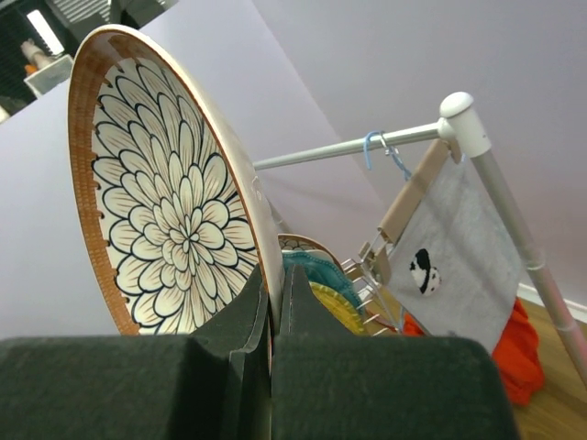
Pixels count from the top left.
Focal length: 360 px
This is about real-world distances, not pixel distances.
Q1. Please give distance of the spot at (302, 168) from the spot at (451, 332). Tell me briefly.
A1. Around 63.5 cm, point to point.

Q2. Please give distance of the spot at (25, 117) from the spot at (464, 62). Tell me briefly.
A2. Around 85.9 cm, point to point.

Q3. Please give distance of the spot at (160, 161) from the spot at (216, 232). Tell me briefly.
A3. Around 5.8 cm, point to point.

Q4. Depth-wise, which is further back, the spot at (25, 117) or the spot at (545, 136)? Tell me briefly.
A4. The spot at (25, 117), it's more distant.

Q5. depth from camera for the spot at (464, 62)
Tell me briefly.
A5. It's 55.6 cm away.

